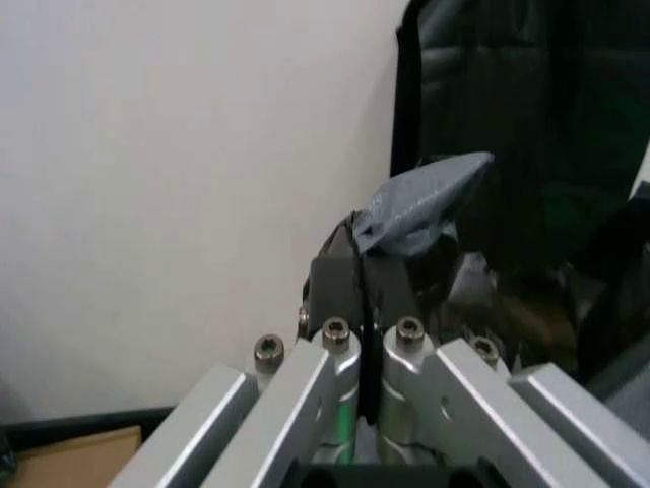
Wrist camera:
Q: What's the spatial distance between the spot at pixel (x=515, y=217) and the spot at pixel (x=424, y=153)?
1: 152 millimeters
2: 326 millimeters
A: 1
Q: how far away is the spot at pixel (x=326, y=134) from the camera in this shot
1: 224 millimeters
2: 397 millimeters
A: 2
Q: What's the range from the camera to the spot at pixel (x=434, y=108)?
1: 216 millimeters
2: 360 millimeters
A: 2
